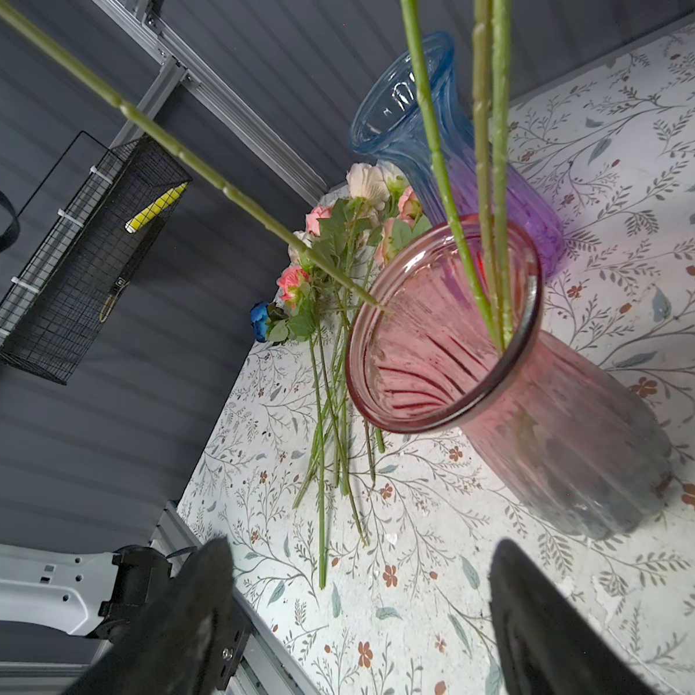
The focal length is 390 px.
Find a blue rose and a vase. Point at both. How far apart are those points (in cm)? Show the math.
Blue rose: at (259, 314), depth ~ 77.1 cm
Vase: at (563, 432), depth ~ 19.2 cm
Gap across the image ~ 31.2 cm
Depth gap = 77.1 - 19.2 = 57.9 cm
Distance = sqrt(gap across the image**2 + depth gap**2) = sqrt(31.2**2 + 57.9**2) = 65.8 cm
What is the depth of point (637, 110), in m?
0.406
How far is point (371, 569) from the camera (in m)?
0.385
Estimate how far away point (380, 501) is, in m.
0.414
